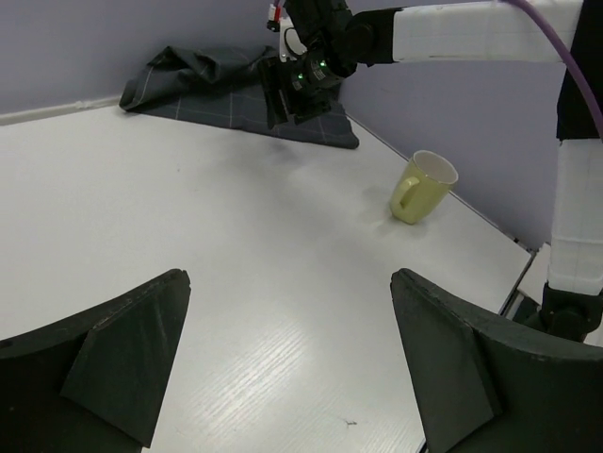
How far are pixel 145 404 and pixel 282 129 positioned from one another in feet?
2.252

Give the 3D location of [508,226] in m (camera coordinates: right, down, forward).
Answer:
(0.436, -0.011, 0.782)

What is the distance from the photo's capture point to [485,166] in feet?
2.511

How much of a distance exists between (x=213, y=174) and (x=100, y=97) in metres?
0.265

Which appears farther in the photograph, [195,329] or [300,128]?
[300,128]

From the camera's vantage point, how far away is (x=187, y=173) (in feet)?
1.902

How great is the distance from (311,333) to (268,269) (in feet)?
0.343

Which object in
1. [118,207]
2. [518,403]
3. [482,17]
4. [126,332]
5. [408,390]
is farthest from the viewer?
[118,207]

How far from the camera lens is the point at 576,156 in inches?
14.75

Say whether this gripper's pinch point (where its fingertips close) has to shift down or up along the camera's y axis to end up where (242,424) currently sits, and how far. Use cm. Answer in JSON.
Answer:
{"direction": "down", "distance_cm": 17.7}

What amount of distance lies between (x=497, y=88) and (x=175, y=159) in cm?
60.5

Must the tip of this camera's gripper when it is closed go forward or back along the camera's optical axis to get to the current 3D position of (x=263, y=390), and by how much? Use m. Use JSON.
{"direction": "forward", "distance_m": 0.249}

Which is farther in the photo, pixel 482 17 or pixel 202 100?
pixel 202 100

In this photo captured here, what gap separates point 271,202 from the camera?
1.944ft

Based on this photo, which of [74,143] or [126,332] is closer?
[126,332]

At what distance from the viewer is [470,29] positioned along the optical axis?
0.372m

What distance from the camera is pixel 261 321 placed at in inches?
17.77

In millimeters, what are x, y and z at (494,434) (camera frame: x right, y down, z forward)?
(38, 40, 72)

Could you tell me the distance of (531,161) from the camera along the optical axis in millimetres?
706

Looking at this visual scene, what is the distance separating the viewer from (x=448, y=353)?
0.300ft

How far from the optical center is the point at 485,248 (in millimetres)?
687

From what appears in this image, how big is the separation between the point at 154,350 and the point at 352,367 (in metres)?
0.373

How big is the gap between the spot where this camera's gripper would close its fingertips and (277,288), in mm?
346

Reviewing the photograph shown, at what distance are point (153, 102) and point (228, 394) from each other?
532mm

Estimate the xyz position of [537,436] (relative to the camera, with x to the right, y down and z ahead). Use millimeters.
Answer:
(39, 34, 61)

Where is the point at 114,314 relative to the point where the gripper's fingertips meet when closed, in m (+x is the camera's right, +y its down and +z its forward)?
(-0.043, 0.005, -0.056)

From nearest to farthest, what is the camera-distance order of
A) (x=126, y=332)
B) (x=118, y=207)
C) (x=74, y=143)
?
(x=126, y=332) → (x=118, y=207) → (x=74, y=143)
